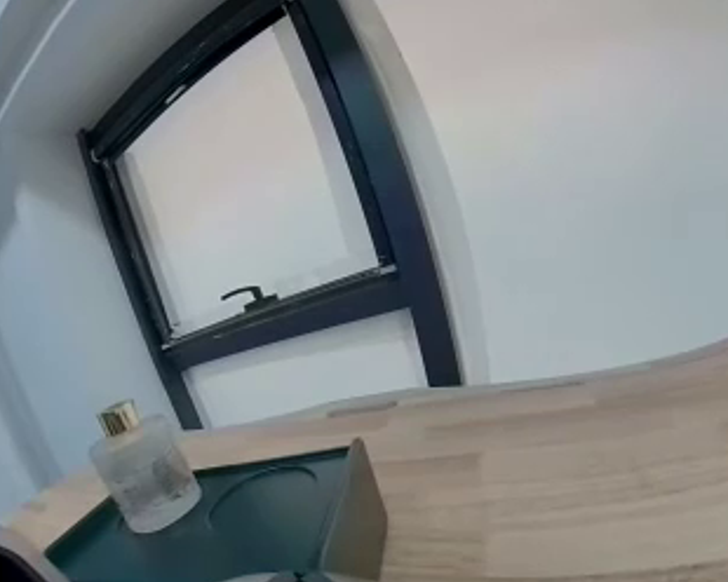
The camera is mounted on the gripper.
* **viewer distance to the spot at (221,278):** 99.9 cm
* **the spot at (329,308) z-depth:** 87.5 cm
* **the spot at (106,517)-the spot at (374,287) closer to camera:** the spot at (106,517)
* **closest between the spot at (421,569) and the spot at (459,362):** the spot at (421,569)
